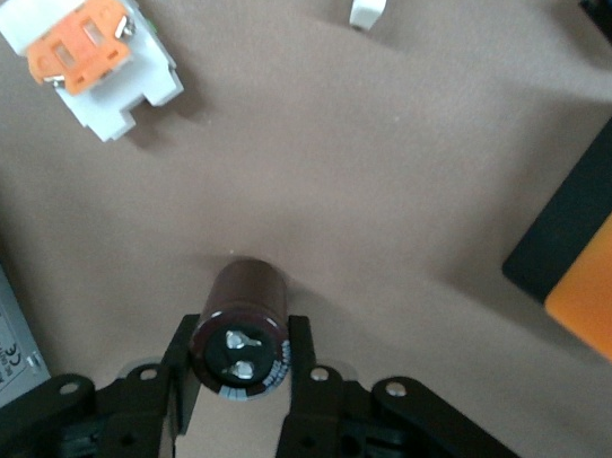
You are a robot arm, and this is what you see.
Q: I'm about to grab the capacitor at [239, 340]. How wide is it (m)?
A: approx. 0.027 m
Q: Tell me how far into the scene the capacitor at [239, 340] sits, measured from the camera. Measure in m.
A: approx. 0.129 m
